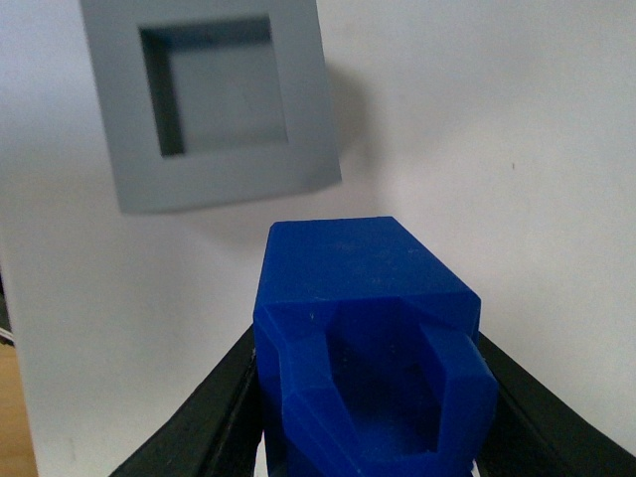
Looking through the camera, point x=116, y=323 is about 9.3 in away.
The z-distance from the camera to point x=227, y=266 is 9.6 in.
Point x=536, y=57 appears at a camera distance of 10.7 in.
